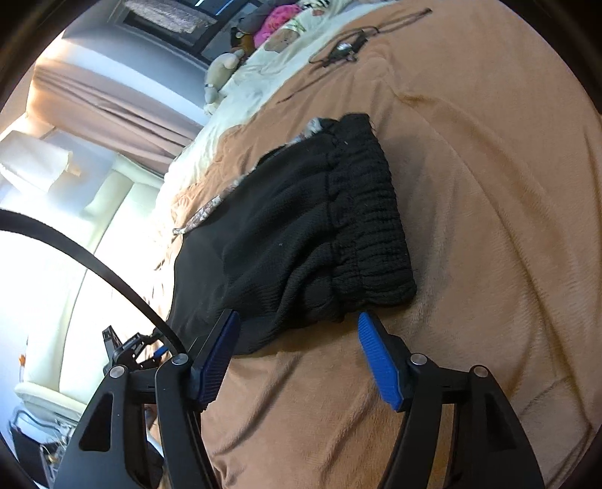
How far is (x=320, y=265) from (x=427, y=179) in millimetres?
107

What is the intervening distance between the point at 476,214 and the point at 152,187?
1.819 meters

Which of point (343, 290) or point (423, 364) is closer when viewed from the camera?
point (423, 364)

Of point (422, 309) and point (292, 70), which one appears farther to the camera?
point (292, 70)

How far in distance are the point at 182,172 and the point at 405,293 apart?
1233 millimetres

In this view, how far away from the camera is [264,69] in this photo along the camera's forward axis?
35.40 inches

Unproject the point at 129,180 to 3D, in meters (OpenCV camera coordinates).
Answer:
(-1.182, -0.580, 1.328)

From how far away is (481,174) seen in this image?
4.73 inches

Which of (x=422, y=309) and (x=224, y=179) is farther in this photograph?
(x=224, y=179)

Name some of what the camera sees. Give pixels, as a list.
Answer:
- black strap (75,248)
- pants (285,233)

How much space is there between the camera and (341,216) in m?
0.145

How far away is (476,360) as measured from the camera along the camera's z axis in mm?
89

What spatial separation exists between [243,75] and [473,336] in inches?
59.74

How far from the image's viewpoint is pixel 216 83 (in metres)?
1.095

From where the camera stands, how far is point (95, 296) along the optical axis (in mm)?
909

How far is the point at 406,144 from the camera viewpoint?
7.25 inches

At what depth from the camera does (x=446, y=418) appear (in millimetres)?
86

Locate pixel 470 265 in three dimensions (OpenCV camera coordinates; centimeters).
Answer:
(9.9, 0.1, 11.1)
